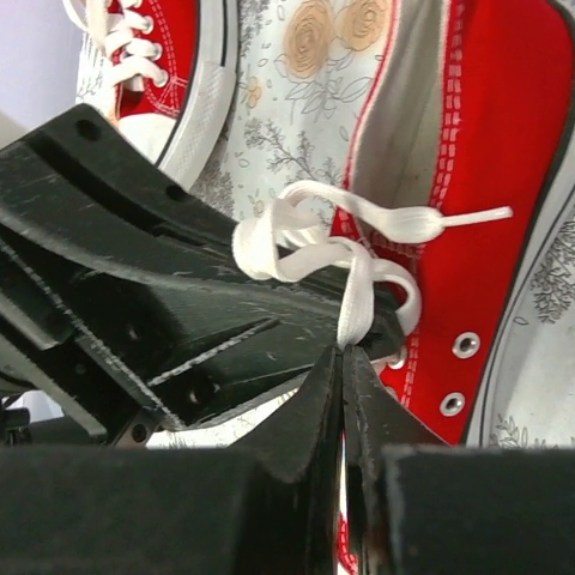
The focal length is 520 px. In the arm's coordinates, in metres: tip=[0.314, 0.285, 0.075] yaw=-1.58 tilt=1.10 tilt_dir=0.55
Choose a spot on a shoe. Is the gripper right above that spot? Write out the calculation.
Shoe: at (167, 41)
Where the gripper would land: (481, 338)
Error right in the image ~ -0.181 m
Error up in the image ~ 0.163 m
Image right, in the arm's axes = (cos(yaw), sin(yaw)) = (cos(-1.58), sin(-1.58)) = (-0.009, -1.000)
Image up, in the arm's axes = (-sin(yaw), cos(yaw)) = (1.000, -0.009)
Move = error right * image right + error up * image up = -0.181 * (-0.009, -1.000) + 0.163 * (1.000, -0.009) = (0.165, 0.180) m
Goal = tip + move = (0.314, 0.285) + (0.165, 0.180) = (0.479, 0.465) m
Distance to move = sqrt(0.165**2 + 0.180**2) = 0.244 m
Lined up (within 0.02 m)? 0.244 >= 0.02, so no
